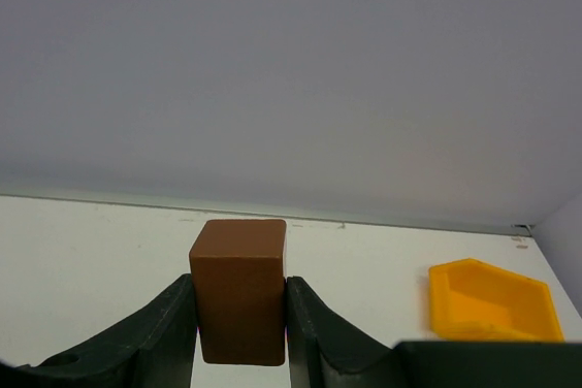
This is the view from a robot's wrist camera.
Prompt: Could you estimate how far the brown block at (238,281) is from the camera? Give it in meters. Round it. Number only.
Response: 0.13

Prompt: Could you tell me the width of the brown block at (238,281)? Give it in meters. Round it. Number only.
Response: 0.03

